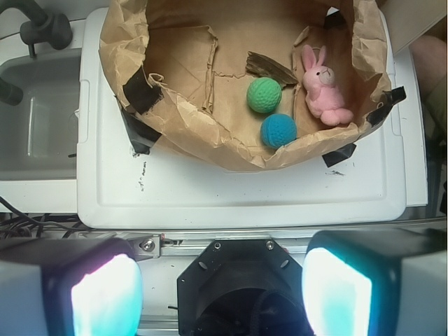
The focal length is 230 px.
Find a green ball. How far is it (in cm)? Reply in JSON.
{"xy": [264, 94], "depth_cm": 25.3}
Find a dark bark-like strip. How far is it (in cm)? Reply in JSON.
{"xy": [271, 68], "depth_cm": 27.4}
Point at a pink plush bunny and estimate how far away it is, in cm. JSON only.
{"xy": [322, 88], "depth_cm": 25.6}
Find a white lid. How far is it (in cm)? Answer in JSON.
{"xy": [231, 196], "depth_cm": 28.3}
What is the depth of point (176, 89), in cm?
28.9
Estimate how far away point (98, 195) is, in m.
0.285
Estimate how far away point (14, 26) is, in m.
0.311
